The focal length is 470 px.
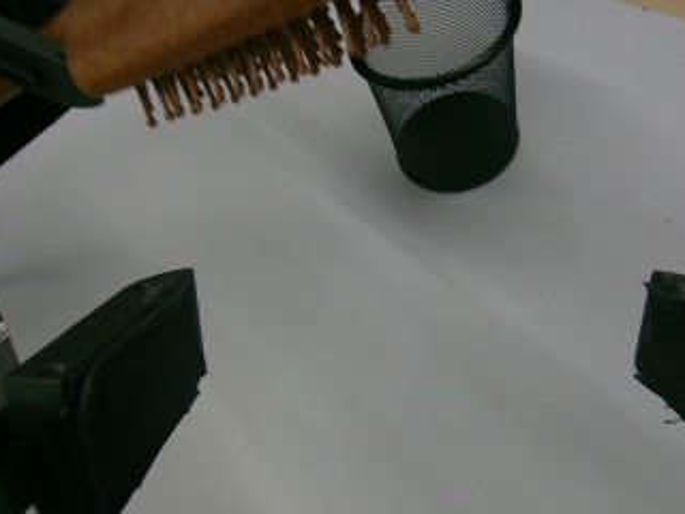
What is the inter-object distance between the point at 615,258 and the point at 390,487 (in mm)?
170

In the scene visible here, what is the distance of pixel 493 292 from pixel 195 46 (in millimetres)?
199

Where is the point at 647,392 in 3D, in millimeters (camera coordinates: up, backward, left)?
(-65, -211, -145)

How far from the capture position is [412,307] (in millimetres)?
274

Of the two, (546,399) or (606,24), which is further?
(606,24)

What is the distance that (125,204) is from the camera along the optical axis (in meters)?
0.406

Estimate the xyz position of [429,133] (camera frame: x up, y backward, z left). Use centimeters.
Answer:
(6.7, -25.2, -4.8)

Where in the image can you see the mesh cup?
(448, 97)

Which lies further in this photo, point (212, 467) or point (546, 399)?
point (212, 467)

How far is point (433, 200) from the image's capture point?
301 millimetres

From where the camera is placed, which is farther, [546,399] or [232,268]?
[232,268]

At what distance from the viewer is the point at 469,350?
250 millimetres

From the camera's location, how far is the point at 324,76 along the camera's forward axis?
39.2cm

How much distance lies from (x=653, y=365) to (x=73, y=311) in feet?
1.281

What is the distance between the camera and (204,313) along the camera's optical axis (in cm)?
32.6

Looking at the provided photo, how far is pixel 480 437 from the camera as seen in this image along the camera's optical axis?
0.229 metres

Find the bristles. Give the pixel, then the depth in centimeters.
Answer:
(245, 65), 12.9 centimeters

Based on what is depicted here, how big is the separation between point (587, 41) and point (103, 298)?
0.400 m

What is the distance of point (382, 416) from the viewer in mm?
252
